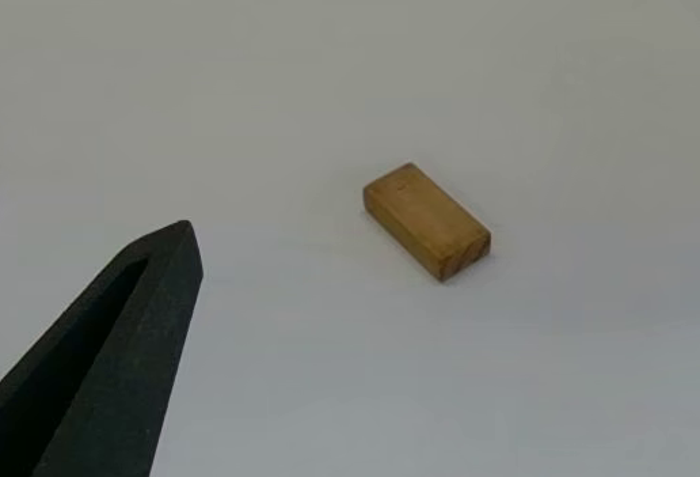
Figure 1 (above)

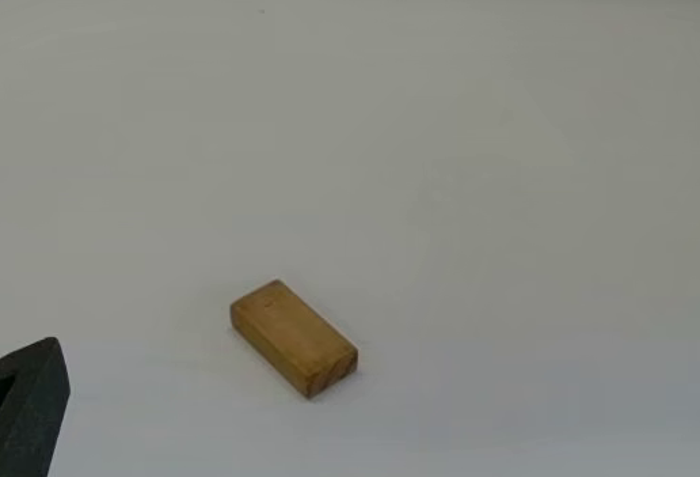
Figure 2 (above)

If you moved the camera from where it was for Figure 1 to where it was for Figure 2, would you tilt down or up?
up
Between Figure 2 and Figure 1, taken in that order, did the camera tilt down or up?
down
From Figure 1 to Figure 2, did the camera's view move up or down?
up
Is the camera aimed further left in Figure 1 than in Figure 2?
yes
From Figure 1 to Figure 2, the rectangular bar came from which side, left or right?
right
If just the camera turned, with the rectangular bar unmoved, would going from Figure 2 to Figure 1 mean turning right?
no
